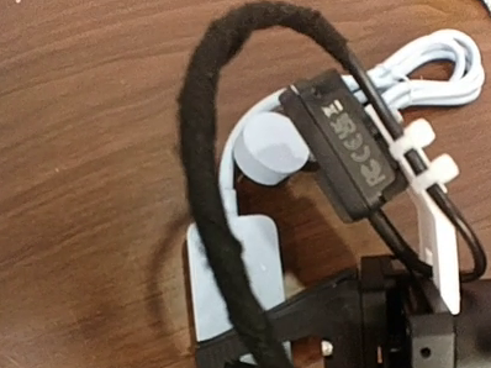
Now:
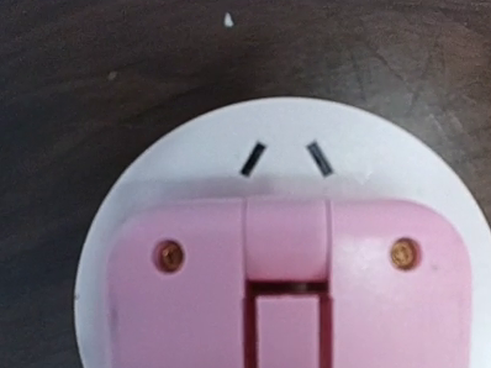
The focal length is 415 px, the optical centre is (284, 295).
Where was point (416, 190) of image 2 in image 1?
out of view
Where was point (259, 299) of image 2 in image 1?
out of view
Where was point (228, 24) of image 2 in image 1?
out of view
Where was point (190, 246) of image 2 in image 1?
out of view
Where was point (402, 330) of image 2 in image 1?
out of view
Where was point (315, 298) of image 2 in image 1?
out of view
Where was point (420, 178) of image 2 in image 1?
out of view
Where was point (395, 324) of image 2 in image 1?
out of view
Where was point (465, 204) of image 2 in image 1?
out of view
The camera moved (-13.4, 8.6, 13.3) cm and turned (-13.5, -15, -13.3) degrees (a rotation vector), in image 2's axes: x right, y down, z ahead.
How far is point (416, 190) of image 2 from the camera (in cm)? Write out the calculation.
Same point in image 1: out of view, so can't triangulate
Depth: about 7.9 cm
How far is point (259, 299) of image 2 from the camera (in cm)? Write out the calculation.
Same point in image 1: out of view, so can't triangulate
Depth: about 6.4 cm
